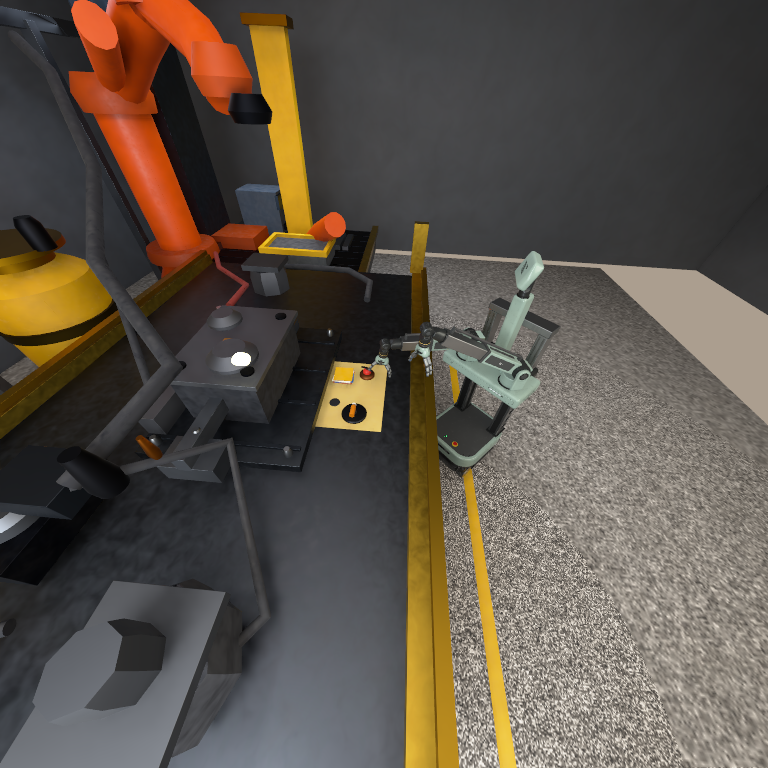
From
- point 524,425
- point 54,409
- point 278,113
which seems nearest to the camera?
point 54,409

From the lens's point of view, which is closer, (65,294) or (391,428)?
(391,428)

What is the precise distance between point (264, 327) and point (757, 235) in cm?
778.1

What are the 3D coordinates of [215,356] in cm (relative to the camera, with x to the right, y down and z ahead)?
(-85.1, -13.9, 144.0)

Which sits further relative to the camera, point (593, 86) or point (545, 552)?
point (593, 86)

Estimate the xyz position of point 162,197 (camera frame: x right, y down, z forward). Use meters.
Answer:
(-2.271, -1.912, 2.924)

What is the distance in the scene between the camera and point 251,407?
1559 mm

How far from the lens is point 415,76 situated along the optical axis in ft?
13.344

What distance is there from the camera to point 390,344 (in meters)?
1.787

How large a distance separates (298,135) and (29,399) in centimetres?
366.0

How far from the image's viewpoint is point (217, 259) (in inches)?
112.14

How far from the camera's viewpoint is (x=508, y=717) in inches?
57.73

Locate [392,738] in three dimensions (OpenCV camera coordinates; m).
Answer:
(0.027, 1.124, 0.904)

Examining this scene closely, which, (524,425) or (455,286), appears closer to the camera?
(524,425)

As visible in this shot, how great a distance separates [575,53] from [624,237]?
116.70 inches

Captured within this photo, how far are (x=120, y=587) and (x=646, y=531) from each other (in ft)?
10.144

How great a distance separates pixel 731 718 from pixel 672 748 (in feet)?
1.311

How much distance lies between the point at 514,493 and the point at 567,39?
573.6cm

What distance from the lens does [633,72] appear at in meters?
3.888

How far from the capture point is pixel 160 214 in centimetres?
300.1

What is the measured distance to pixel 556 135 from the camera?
172.96 inches

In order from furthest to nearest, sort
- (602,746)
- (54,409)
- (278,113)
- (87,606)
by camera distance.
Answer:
(278,113)
(54,409)
(602,746)
(87,606)

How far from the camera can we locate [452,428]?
2.419m
